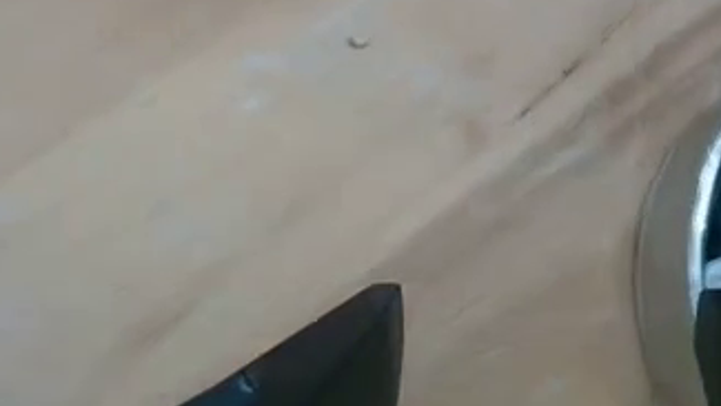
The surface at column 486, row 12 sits 13.7 cm from the camera.
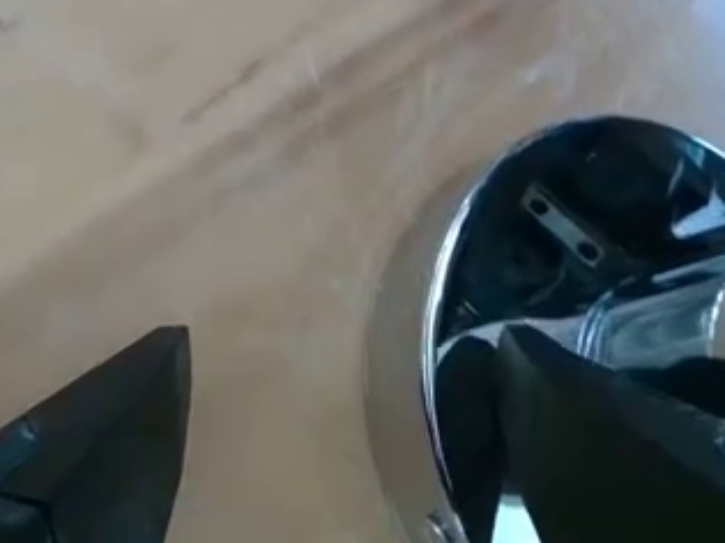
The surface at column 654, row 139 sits 15.3 cm from the camera.
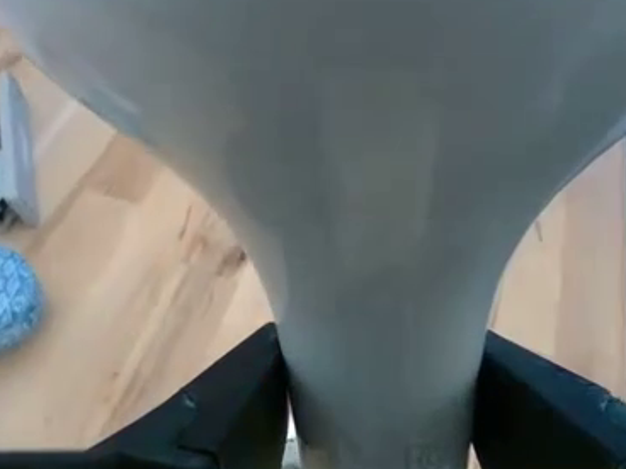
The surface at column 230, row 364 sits 8.5 cm from the camera.
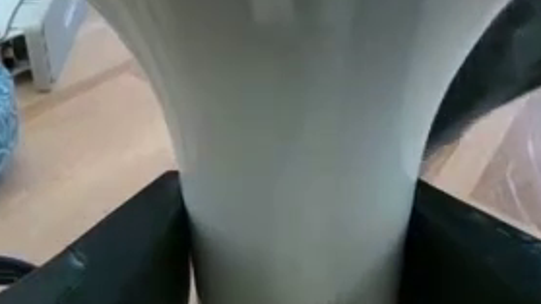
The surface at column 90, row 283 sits 6.7 cm from the camera.
